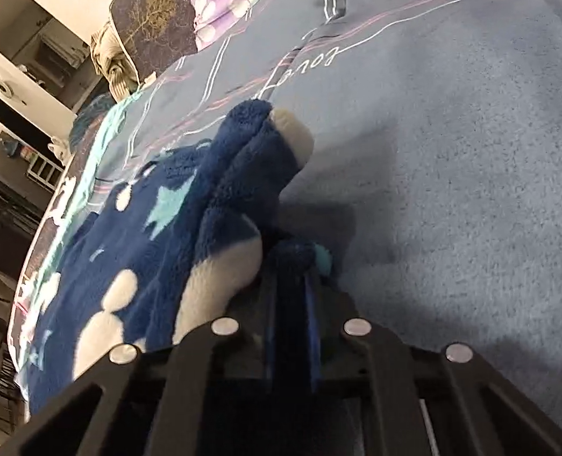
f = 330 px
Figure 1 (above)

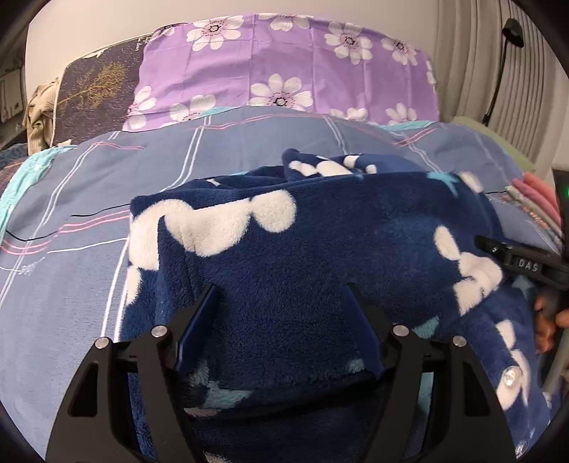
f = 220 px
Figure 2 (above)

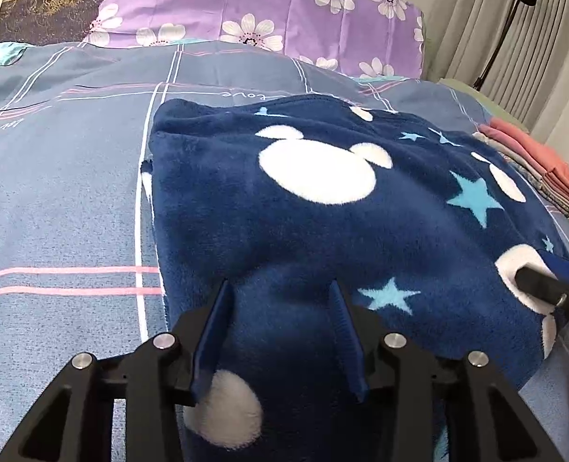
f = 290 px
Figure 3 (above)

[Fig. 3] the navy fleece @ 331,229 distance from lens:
13 centimetres
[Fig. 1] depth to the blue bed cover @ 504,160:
10 centimetres
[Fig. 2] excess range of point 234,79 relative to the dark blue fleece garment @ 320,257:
54 centimetres
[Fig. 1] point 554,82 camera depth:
8 centimetres
